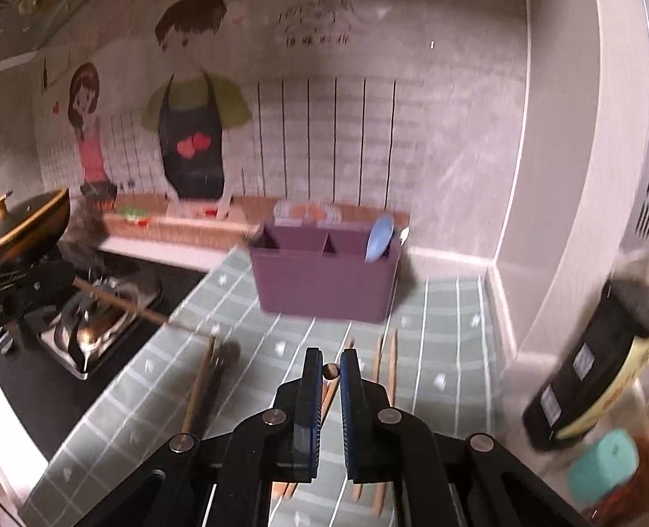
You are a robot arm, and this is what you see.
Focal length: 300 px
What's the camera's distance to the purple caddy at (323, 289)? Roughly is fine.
38 cm

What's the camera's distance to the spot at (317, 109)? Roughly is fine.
40 cm

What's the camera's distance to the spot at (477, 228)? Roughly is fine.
41 cm

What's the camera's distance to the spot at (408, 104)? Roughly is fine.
36 cm

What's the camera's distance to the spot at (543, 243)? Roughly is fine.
25 cm

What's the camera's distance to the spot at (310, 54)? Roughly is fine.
35 cm

